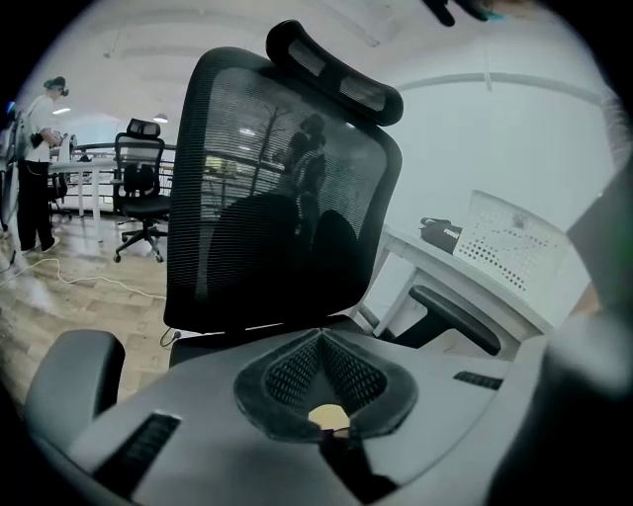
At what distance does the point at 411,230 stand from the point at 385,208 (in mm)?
694

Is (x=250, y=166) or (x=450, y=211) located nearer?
(x=250, y=166)

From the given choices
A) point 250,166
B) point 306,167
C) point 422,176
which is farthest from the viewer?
point 422,176

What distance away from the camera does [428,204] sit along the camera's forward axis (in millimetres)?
828

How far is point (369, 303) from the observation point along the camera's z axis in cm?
122.4

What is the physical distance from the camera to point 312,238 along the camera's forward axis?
287 mm

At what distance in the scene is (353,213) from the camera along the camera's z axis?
1.106ft

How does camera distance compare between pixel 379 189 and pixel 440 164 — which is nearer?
pixel 379 189

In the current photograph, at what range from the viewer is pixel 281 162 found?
0.222 m

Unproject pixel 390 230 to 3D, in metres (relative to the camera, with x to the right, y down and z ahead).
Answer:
(0.224, -0.073, 0.453)

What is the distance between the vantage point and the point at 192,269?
0.173m

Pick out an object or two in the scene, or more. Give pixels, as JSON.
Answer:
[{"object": "person", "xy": [35, 169]}]

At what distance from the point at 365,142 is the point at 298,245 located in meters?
0.303

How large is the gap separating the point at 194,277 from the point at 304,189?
0.227 metres

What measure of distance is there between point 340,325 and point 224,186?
41.0 cm

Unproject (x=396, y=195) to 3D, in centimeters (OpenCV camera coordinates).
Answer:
(58.2, -45.1, 104.0)

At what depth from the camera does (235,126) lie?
0.545 ft

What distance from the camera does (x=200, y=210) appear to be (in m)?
0.168
